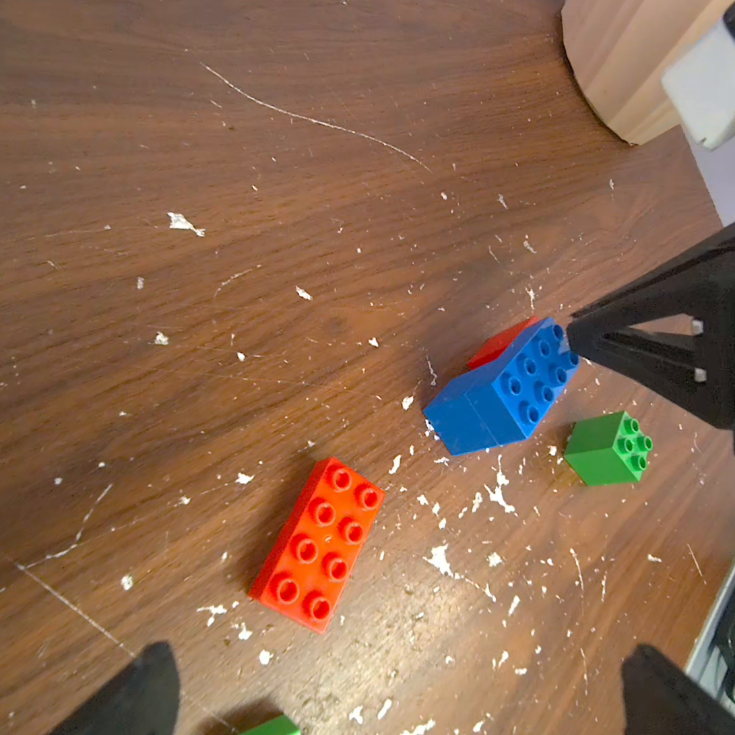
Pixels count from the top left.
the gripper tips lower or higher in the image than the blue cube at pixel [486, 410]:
lower
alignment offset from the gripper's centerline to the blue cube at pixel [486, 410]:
4.6 centimetres right; 2.5 centimetres down
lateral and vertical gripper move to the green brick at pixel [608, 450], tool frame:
13.4 centimetres right; 7.5 centimetres down
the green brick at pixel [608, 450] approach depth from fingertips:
17.6 centimetres
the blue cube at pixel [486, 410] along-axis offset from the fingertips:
13.4 centimetres
